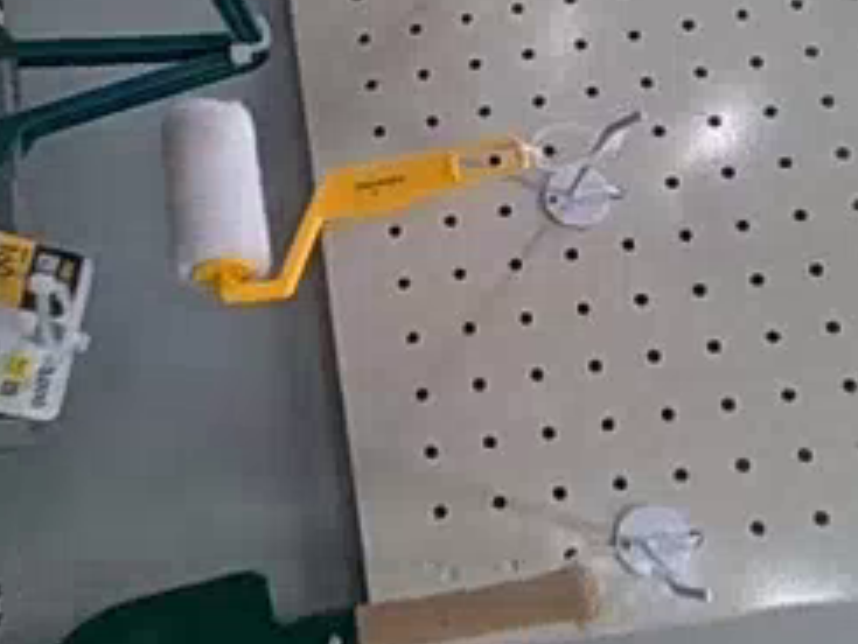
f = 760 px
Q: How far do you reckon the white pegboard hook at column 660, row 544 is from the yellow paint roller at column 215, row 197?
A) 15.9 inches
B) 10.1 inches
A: B
